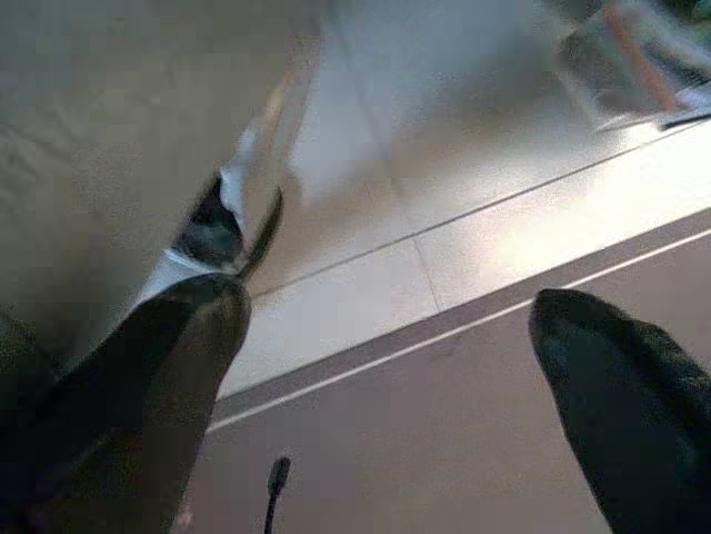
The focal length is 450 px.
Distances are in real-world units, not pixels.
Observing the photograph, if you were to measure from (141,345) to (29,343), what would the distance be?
0.052 ft

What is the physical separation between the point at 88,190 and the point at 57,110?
0.54 inches

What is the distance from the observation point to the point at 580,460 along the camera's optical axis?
86 millimetres

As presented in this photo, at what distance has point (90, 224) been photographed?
0.075 metres

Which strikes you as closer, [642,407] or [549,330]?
[642,407]

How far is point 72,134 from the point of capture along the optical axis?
0.075 metres

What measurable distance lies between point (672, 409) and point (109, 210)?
9.4cm

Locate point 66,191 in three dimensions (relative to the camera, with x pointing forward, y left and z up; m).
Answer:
(0.072, 0.046, 0.011)

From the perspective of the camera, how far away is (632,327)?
0.243 ft

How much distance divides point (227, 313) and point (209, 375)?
13mm

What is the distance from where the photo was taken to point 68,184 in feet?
0.236

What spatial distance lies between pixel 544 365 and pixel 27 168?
0.336ft

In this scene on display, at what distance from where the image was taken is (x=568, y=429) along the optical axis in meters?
0.090

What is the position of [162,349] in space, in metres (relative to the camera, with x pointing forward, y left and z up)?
(0.065, 0.028, -0.013)

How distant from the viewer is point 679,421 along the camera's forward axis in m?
0.061

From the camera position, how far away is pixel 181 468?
0.075 m

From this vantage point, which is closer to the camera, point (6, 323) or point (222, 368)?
point (6, 323)

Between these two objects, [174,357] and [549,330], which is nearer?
[174,357]

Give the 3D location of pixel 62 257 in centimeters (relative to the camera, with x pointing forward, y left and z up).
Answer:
(7.0, 4.6, 0.1)

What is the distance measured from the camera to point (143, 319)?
7.3 centimetres
